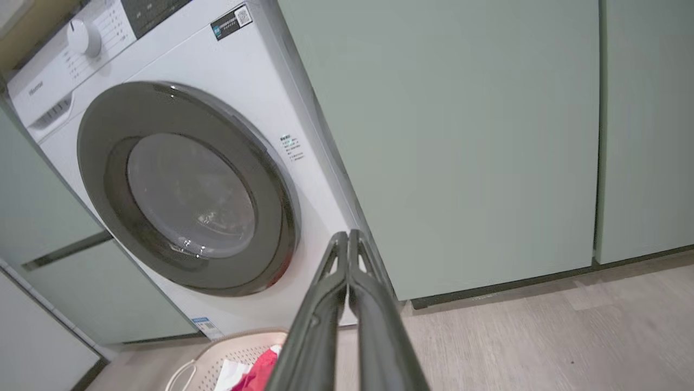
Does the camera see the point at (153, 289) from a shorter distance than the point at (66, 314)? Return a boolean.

True

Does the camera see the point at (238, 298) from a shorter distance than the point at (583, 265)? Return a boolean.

False

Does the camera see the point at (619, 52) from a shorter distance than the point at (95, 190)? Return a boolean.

True

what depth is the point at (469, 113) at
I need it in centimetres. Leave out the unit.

41.8

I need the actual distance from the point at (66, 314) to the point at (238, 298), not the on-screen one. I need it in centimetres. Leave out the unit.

78.0

